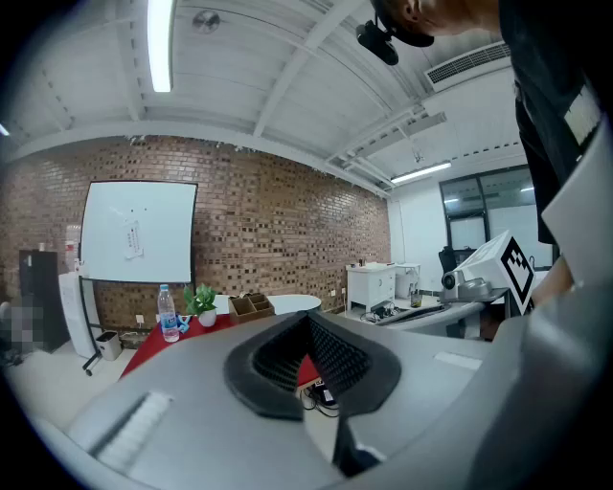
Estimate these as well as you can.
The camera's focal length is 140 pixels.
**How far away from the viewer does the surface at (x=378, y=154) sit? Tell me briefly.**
About 2.41 metres.

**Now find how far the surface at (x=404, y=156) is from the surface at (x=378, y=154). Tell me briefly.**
I'd say 0.58 metres.

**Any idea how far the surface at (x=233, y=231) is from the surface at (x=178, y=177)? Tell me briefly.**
Somewhere around 0.90 metres.

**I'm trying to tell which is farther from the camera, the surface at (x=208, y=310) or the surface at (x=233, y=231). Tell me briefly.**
The surface at (x=233, y=231) is the more distant one.

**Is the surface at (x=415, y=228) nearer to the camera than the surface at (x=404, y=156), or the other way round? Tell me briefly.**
That would be the surface at (x=404, y=156).

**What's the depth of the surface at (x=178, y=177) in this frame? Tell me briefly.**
Roughly 1.22 metres.

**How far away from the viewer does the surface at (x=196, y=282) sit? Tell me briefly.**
Approximately 1.30 metres.

